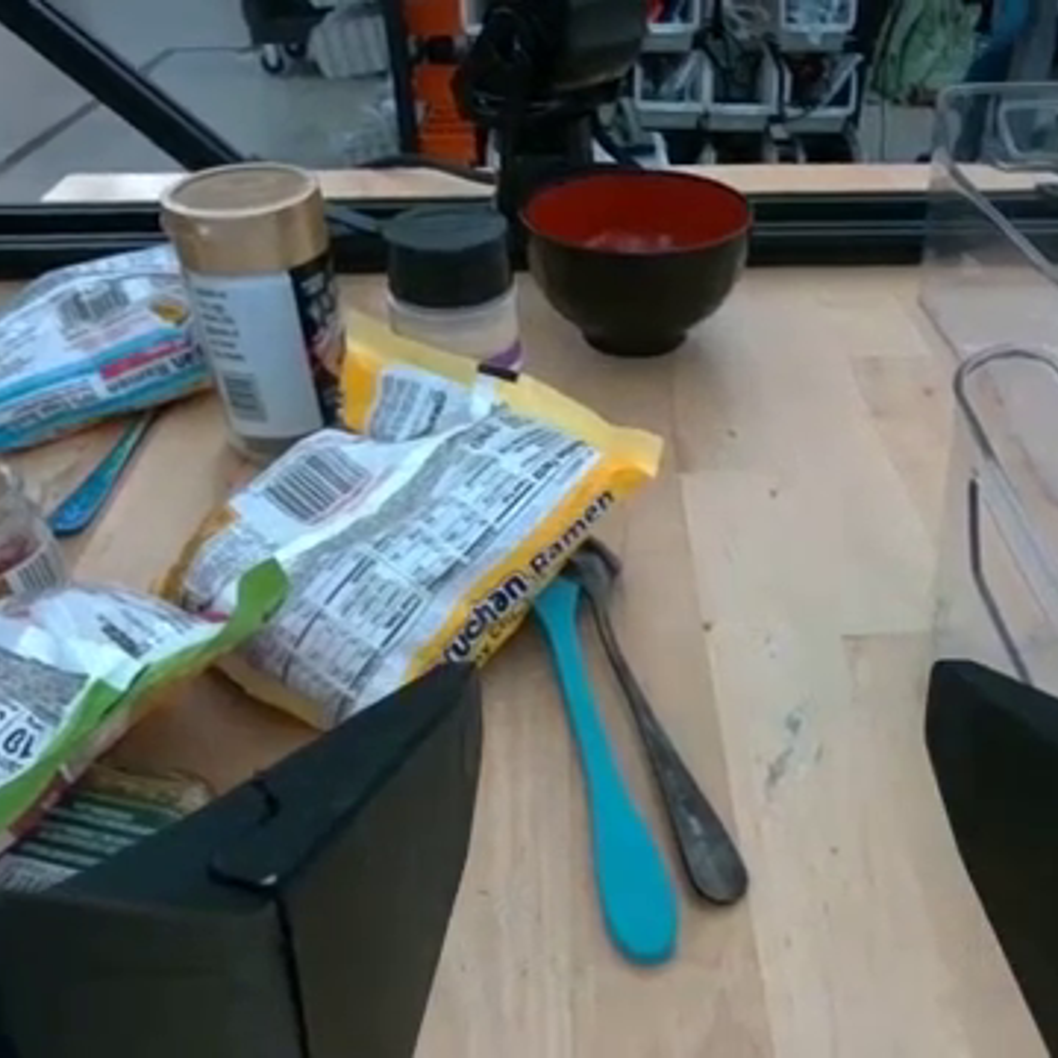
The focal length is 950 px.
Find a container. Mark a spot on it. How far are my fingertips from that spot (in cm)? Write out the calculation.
Where the fingertips would meet: pixel (703, 696), depth ~ 10.9 cm
Container: pixel (242, 216), depth ~ 34.2 cm
Forward = object depth - fingertip depth = 34.2 - 10.9 = 23.3 cm
Right of the fingertips ~ -14.4 cm
Down from the fingertips ~ -13.4 cm
Distance = sqrt(forward**2 + right**2 + down**2) = sqrt(23.3**2 + (-14.4)**2 + (-13.4)**2) = 30.5 cm
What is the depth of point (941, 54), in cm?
342.9
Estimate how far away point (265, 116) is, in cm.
317.5
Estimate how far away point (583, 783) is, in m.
0.28
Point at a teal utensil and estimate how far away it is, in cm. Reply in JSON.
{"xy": [627, 862], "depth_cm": 25.5}
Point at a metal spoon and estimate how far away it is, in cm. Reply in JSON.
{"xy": [712, 862], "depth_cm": 25.7}
